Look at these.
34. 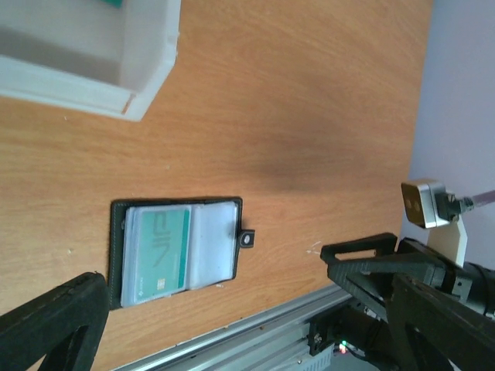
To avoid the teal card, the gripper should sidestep right.
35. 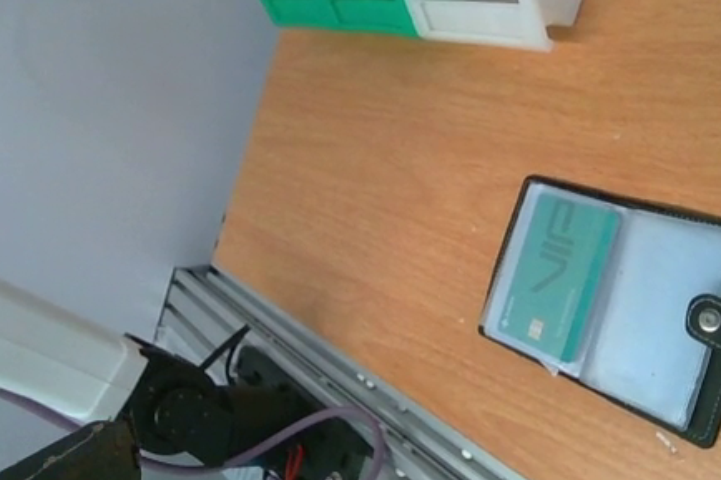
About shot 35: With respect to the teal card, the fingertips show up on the left side of the frame.
